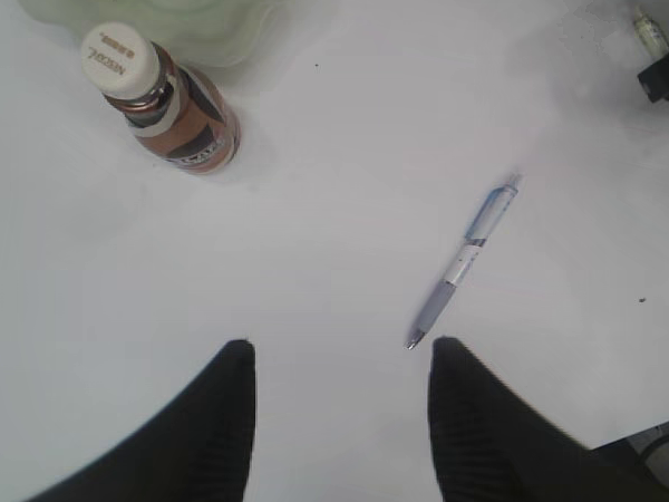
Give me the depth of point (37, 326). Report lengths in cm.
about 40.7 cm

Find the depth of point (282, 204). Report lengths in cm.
about 40.7 cm

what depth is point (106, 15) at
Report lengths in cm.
about 40.1 cm

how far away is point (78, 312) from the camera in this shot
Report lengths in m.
about 0.407 m

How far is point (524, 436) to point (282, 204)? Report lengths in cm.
about 33.8 cm

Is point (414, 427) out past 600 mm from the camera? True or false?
false

